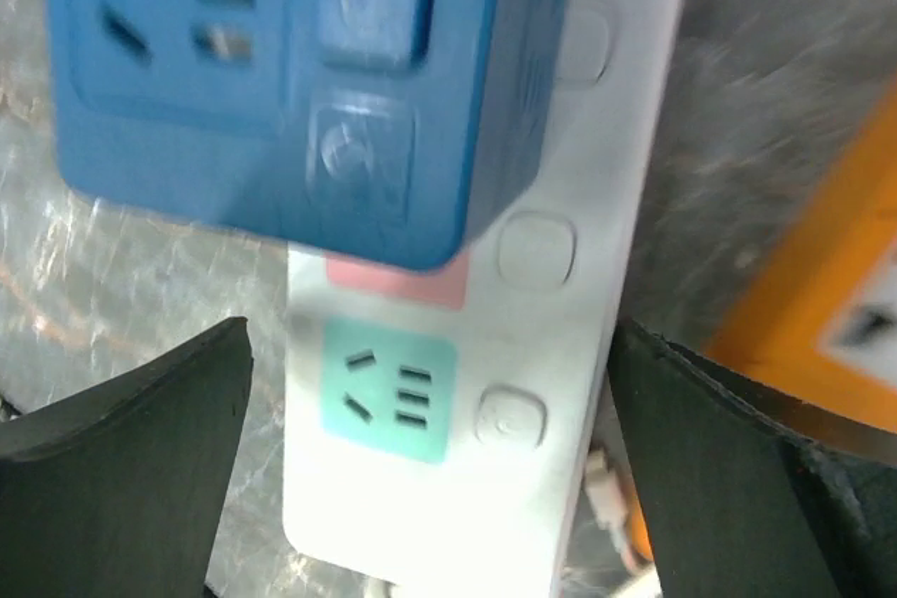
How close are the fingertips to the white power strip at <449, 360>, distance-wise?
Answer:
12 millimetres
